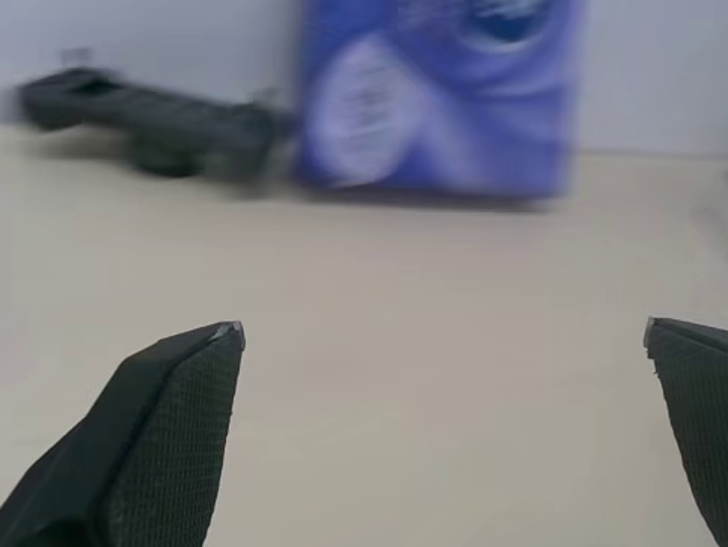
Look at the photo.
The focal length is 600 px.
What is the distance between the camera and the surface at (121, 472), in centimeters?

Estimated at 6.2 centimeters.

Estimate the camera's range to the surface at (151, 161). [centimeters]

I'd say 47.1 centimeters.

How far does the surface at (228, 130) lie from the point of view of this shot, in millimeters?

Somewhere near 442 millimeters.

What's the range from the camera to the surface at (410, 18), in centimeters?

Looks like 44.9 centimeters.

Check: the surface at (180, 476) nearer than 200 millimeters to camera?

Yes.

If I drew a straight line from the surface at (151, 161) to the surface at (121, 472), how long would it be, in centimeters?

Roughly 44.5 centimeters.

